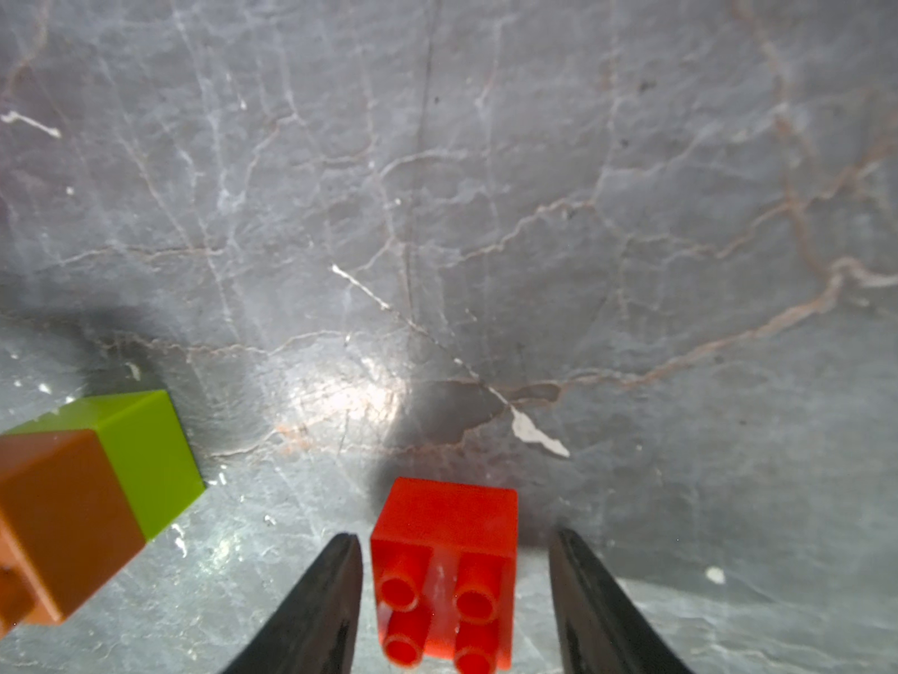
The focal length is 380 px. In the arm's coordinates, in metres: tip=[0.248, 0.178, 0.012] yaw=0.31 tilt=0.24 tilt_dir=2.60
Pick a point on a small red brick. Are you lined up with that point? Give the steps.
Small red brick: pixel (446, 553)
Spot straight below the gripper: (457, 550)
Error right in the image ≈ -0.001 m
Error up in the image ≈ 0.010 m
Image right, in the arm's axes = (cos(yaw), sin(yaw)) = (cos(0.31), sin(0.31)) = (0.952, 0.305)
Image up, in the arm's axes = (-sin(yaw), cos(yaw)) = (-0.305, 0.952)
Move = error right × image right + error up × image up = -0.001 × (0.952, 0.305) + 0.010 × (-0.305, 0.952) = (-0.004, 0.009) m
Goal = tip + move = (0.248, 0.178) + (-0.004, 0.009) = (0.244, 0.187) m
Length of the move = √((-0.004)² + 0.009²) = 0.010 m
Lined up (within 0.02 m)? 0.010 < 0.02, so yes
